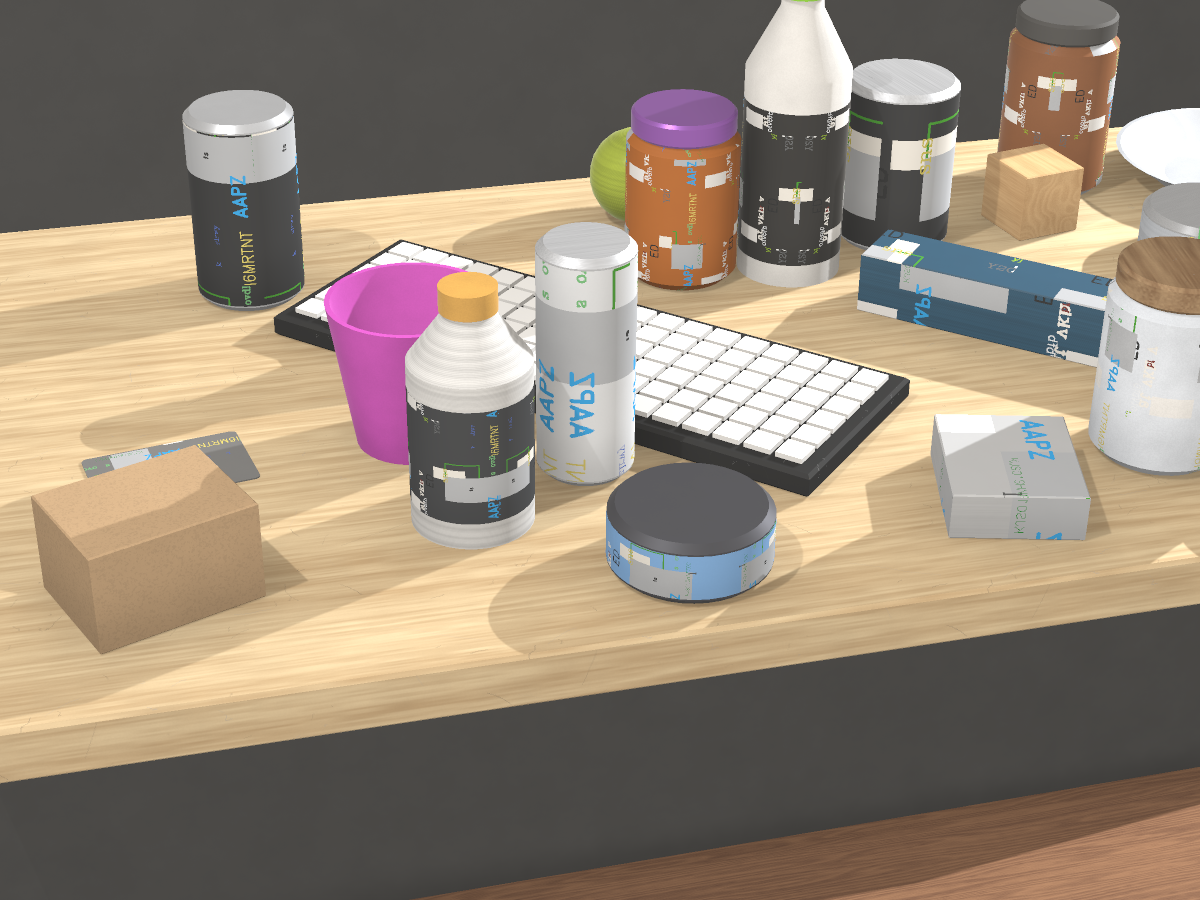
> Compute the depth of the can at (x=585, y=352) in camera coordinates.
1.11 m
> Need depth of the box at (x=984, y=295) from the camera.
1.29 m
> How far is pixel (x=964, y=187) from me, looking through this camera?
1.50 m
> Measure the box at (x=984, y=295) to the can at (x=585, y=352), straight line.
0.30 m
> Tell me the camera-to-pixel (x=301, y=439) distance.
1.19 m
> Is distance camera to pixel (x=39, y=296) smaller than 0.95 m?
nope
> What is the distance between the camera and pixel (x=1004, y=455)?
1.13 m
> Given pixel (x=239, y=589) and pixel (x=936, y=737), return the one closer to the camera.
pixel (x=239, y=589)
